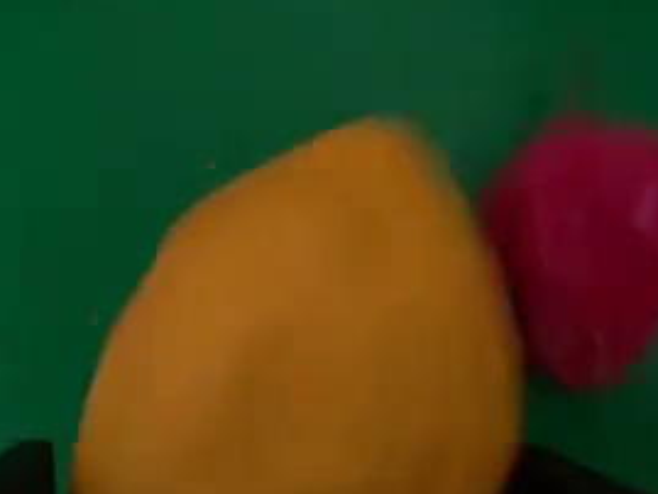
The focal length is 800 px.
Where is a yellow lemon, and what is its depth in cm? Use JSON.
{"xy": [294, 434], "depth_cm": 8.7}
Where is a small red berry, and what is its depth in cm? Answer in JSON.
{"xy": [595, 243], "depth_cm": 10.6}
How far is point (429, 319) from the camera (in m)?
0.090
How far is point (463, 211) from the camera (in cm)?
10.2
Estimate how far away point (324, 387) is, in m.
0.087
